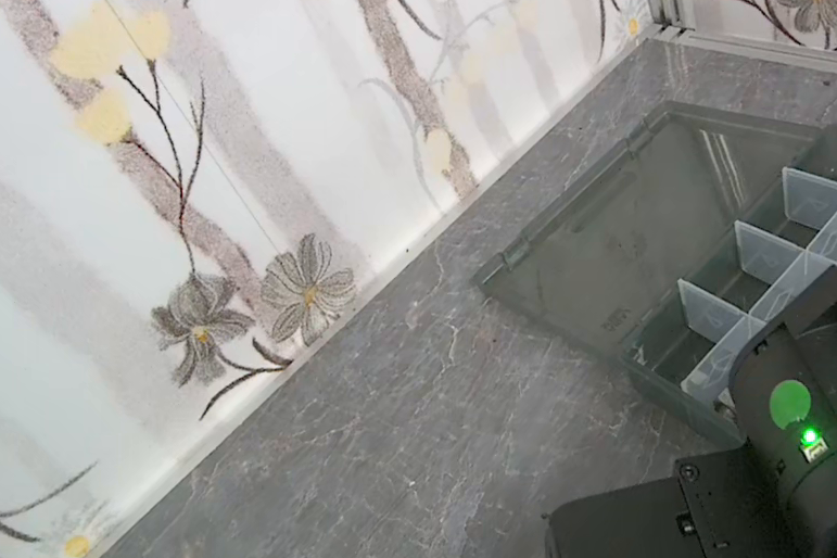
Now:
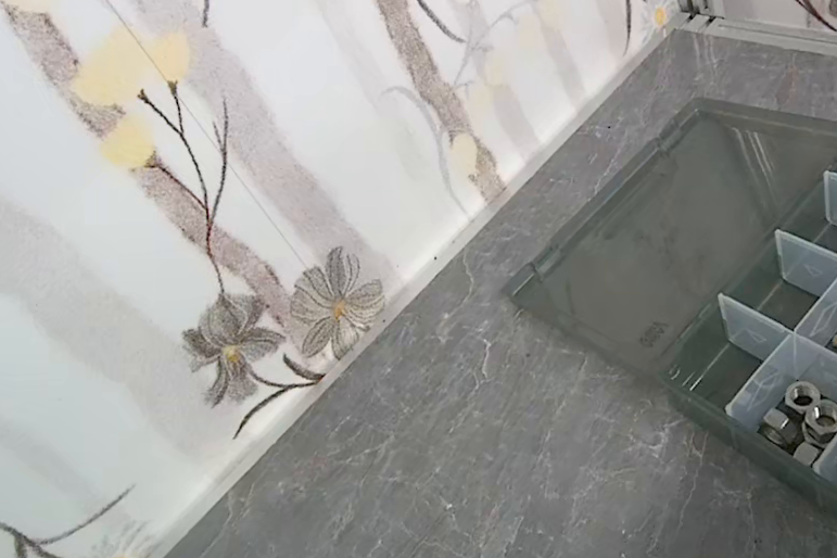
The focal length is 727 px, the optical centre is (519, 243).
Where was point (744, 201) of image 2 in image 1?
[708, 199]
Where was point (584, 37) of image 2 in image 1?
[559, 42]
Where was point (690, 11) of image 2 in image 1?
[663, 22]
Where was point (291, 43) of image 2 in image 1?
[270, 30]
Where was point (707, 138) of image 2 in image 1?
[674, 140]
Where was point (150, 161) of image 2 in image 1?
[126, 136]
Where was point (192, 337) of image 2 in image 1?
[161, 315]
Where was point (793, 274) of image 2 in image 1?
[752, 265]
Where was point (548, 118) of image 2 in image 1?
[522, 119]
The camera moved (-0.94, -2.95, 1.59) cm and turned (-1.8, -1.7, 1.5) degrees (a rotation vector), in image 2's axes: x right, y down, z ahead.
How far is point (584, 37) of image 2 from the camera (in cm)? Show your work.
Same point in image 1: (559, 42)
Lens distortion: small, but non-square pixels can throw off triangulation
Depth ≈ 85.0 cm
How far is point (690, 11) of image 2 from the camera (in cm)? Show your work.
Same point in image 1: (663, 22)
Lens distortion: small, but non-square pixels can throw off triangulation
Depth ≈ 94.6 cm
